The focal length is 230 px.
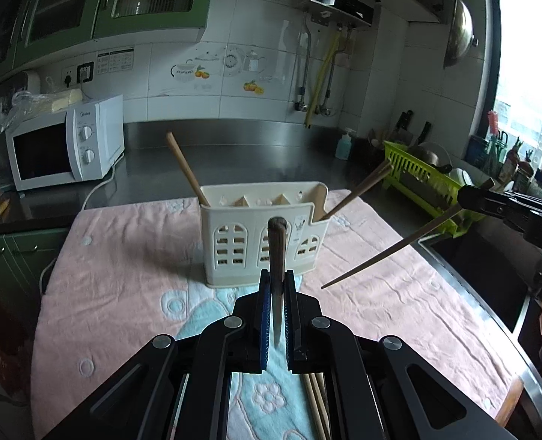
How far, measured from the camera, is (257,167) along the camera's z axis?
0.81 m

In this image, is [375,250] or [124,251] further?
[375,250]

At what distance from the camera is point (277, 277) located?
111mm

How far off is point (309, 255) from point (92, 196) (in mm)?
591

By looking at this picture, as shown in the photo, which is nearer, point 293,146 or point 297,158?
point 297,158

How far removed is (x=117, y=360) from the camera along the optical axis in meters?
0.20

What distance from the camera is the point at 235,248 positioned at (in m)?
0.31

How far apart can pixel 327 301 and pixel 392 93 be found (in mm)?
1170

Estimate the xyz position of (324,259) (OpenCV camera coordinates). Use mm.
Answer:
(101, 74, 429)

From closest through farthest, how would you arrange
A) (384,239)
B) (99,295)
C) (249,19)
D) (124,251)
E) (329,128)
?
(99,295) < (124,251) < (384,239) < (249,19) < (329,128)

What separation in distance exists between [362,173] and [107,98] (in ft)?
3.50

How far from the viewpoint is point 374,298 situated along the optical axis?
1.160ft

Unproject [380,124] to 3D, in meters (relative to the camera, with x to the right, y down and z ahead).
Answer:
(0.587, -0.515, 1.074)

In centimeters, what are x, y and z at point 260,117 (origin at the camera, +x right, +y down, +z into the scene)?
(-5.1, -48.7, 102.2)

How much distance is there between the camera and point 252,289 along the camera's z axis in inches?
13.66

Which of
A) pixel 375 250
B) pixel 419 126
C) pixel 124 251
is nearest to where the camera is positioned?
pixel 124 251

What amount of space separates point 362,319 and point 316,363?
0.990 ft

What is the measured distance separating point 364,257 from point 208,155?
684mm

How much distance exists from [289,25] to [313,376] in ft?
3.98

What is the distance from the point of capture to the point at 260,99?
0.97m

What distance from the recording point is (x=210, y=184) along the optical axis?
0.65 m

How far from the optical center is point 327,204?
0.61 m

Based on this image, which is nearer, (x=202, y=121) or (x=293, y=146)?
(x=202, y=121)
